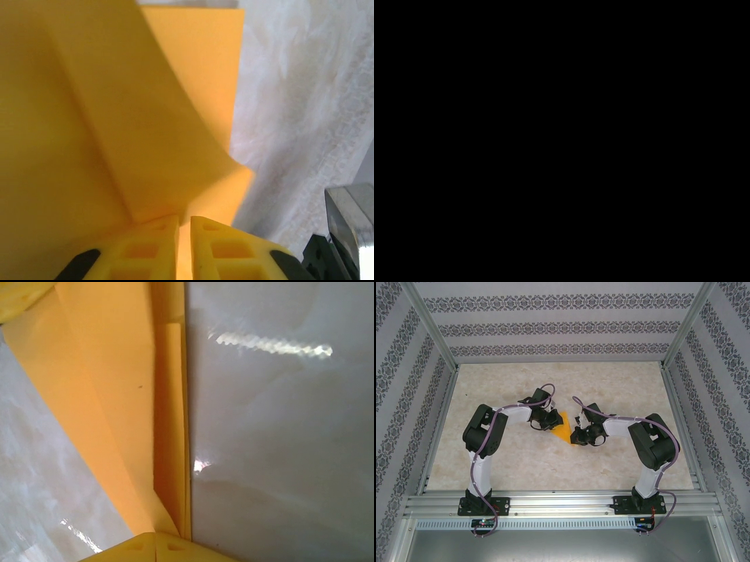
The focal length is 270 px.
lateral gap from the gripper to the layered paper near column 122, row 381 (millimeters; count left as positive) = 11
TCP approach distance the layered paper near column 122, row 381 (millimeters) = 10
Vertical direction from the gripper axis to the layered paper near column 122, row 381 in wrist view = up
